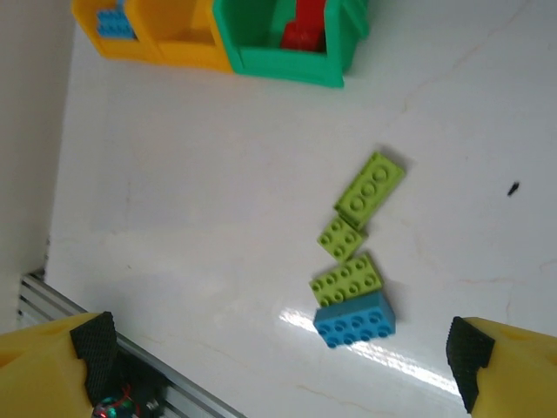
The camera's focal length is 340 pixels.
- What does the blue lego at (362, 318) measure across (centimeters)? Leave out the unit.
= 3.3
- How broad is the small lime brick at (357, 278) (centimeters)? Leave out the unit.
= 3.0
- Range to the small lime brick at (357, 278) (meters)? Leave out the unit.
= 0.305
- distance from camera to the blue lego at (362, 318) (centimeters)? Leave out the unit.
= 28.3
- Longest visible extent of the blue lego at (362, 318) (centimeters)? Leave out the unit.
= 6.5
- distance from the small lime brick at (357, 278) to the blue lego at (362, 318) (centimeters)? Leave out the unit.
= 3.6
